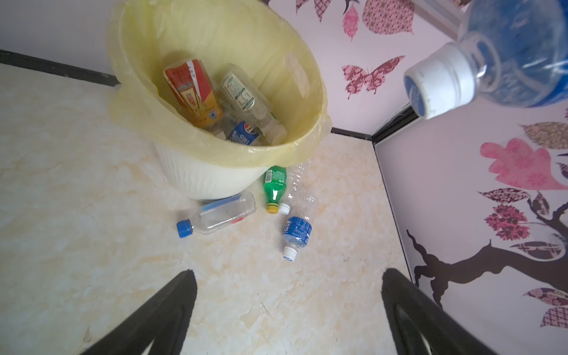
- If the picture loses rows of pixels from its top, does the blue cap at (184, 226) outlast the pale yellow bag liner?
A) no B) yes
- B) yes
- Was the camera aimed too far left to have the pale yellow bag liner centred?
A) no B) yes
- A) no
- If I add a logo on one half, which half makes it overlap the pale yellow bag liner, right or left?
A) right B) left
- B) left
